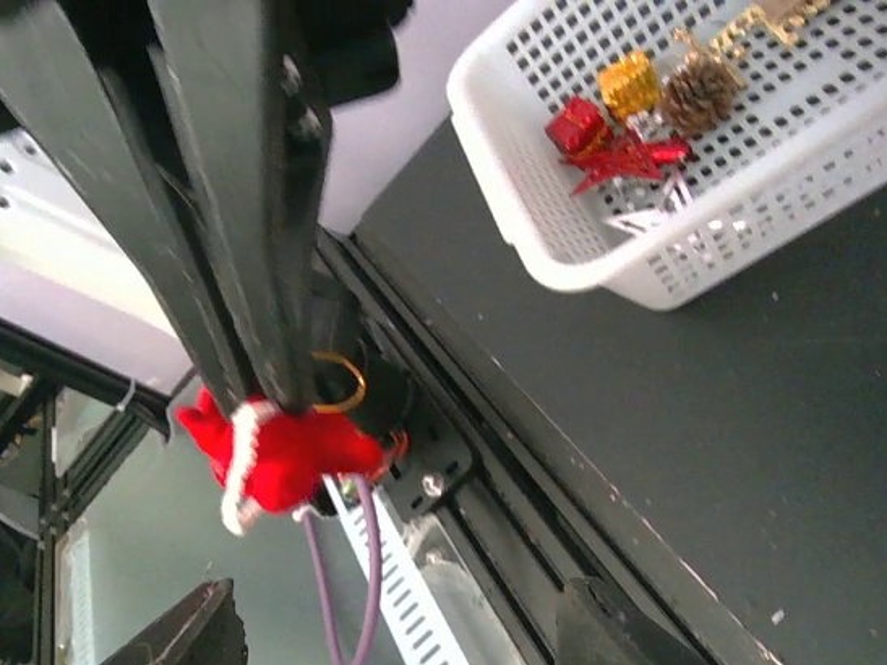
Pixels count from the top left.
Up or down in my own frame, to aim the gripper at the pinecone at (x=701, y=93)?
up
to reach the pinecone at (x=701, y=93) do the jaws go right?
yes
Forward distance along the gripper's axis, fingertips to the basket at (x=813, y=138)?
20.6 centimeters
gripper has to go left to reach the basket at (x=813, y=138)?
no
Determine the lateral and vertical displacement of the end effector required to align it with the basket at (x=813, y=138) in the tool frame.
right by 16.9 centimeters and up by 5.3 centimeters
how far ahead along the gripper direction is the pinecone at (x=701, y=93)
37.0 centimeters
